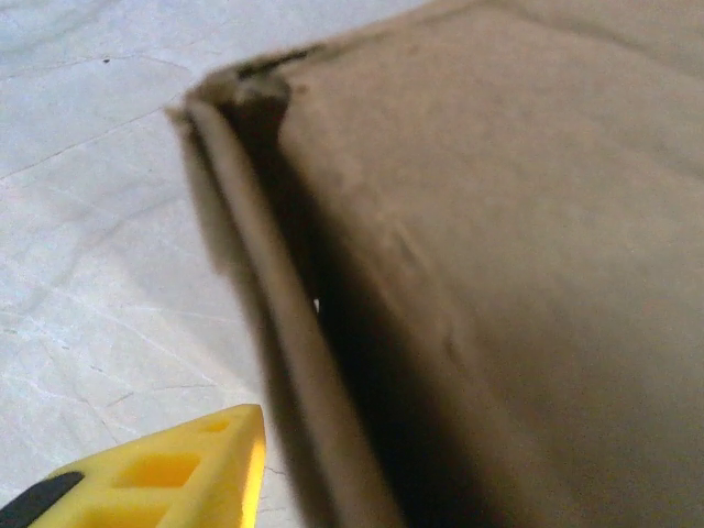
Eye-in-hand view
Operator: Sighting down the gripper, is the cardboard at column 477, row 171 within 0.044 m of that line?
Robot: No.
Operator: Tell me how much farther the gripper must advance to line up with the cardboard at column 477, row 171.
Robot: 0.128 m from the fingertips.
